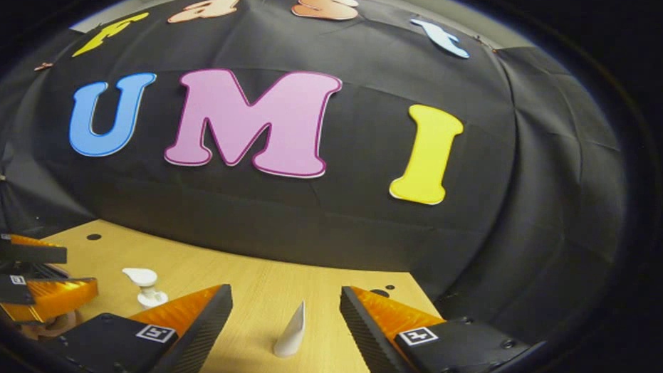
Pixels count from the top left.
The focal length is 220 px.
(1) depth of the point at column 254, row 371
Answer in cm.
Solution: 17.3
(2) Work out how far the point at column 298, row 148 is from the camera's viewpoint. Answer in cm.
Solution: 45.5
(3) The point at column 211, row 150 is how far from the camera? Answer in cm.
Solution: 41.9
